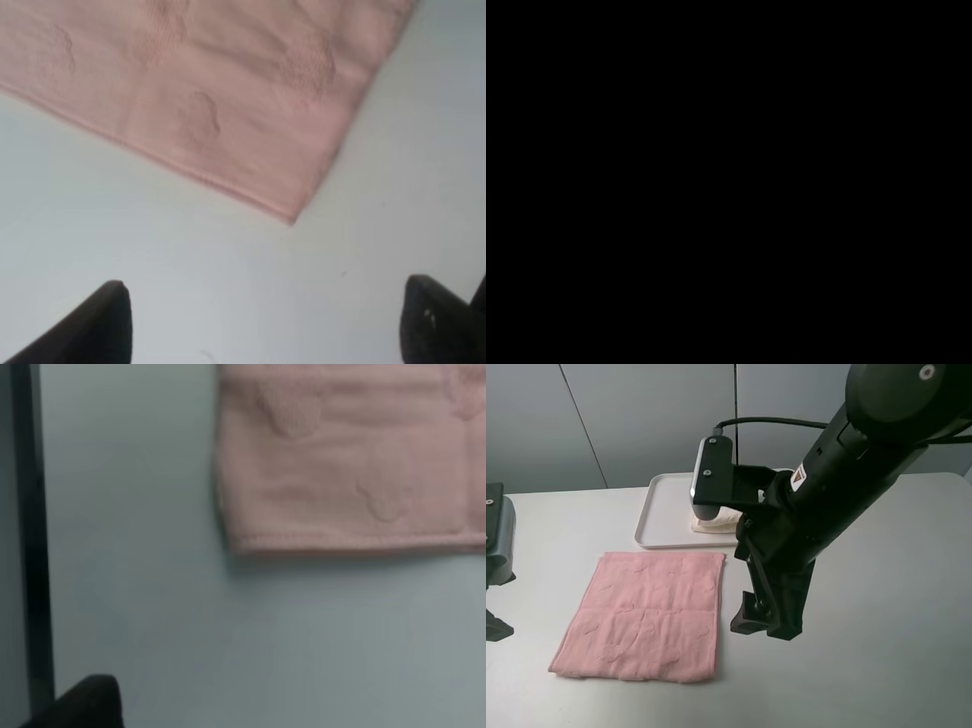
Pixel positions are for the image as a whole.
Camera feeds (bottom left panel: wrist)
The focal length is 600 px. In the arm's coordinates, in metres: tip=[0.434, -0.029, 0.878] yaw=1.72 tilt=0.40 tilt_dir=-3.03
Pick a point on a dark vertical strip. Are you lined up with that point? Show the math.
Dark vertical strip: at (25, 494)
Spot straight below the gripper: (323, 608)
Offset right in the picture ≈ -0.133 m
Offset up in the picture ≈ 0.051 m
Picture right, in the arm's axes = (cos(yaw), sin(yaw)) = (cos(1.72), sin(1.72)) = (-0.149, 0.989)
Picture up, in the arm's axes = (-sin(yaw), cos(yaw)) = (-0.989, -0.149)
Move = offset right × picture right + offset up × picture up = -0.133 × (-0.149, 0.989) + 0.051 × (-0.989, -0.149) = (-0.031, -0.139) m
Target = tip + move = (0.434, -0.029) + (-0.031, -0.139) = (0.403, -0.168) m
Distance to move = √((-0.031)² + (-0.139)²) = 0.142 m
Lined up (within 0.02 m)? 0.142 ≥ 0.02, so no
